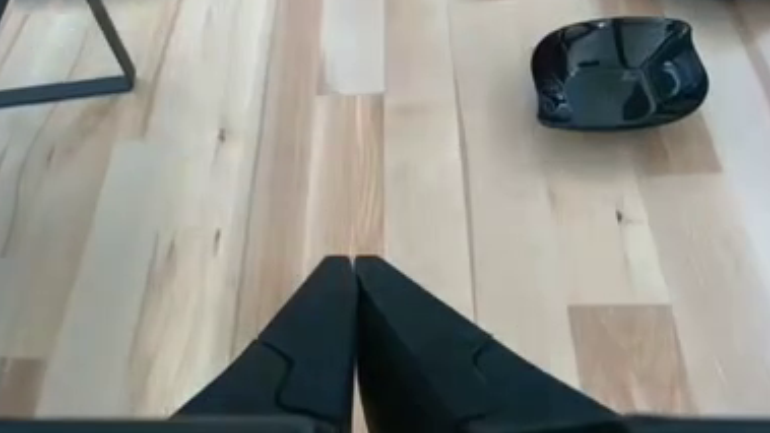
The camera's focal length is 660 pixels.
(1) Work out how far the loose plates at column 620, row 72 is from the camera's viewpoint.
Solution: Depth: 367 mm.
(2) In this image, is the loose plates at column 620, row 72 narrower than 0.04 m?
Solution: No.
